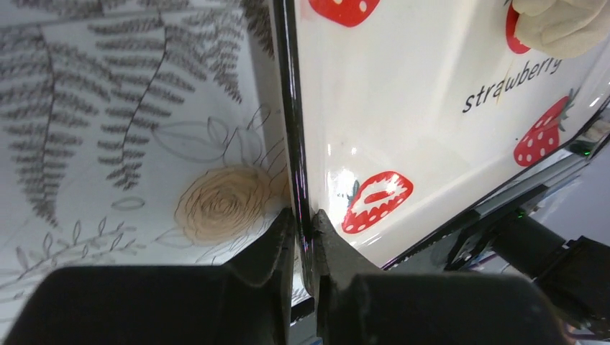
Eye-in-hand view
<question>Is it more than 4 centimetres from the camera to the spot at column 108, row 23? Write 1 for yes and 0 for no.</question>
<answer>1</answer>
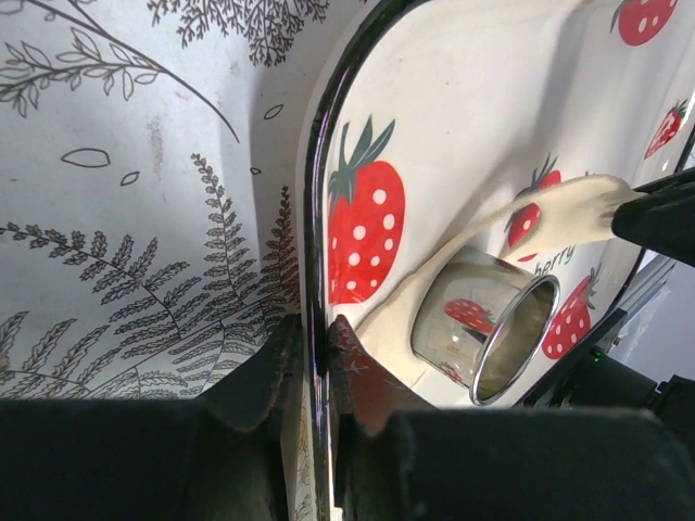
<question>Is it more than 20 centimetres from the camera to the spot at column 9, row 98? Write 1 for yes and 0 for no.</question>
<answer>0</answer>
